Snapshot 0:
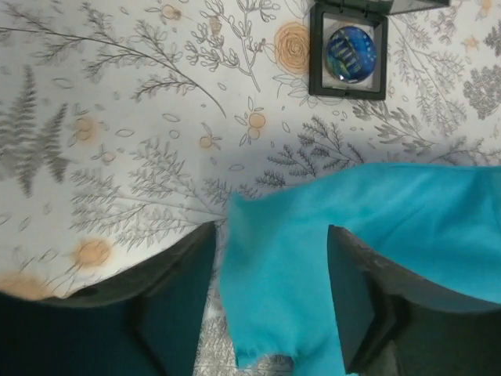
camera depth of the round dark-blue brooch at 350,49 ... 257mm
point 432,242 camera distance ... 275mm
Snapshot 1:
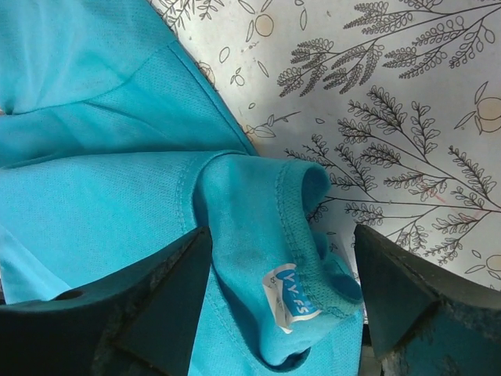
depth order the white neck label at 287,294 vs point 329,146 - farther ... point 329,146
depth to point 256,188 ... 150mm
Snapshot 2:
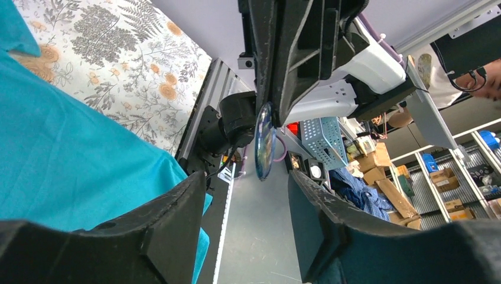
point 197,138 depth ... 517mm
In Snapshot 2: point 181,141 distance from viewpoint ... 512mm
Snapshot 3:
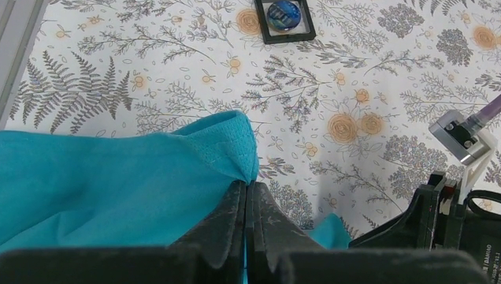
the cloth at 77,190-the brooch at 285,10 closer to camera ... the cloth
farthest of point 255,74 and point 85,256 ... point 255,74
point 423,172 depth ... 424mm
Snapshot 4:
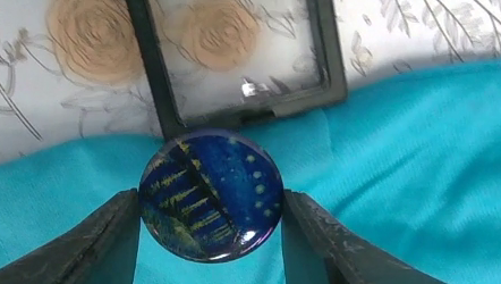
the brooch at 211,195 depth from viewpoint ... 139mm
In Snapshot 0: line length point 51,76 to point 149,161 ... 75mm
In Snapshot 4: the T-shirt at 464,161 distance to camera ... 205mm
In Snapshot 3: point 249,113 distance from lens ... 408mm
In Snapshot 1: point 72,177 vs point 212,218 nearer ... point 212,218
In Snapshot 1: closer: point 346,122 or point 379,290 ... point 379,290
